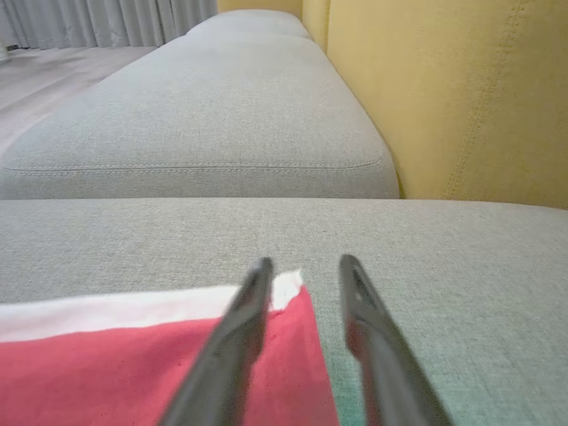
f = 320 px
front-most of the yellow backrest near (x=500, y=81), pixel (x=341, y=389)	pixel (x=341, y=389)
viewer distance to pixel (x=399, y=224) (mm)	237
which nearer pixel (x=43, y=85) vs pixel (x=427, y=298)	pixel (x=427, y=298)
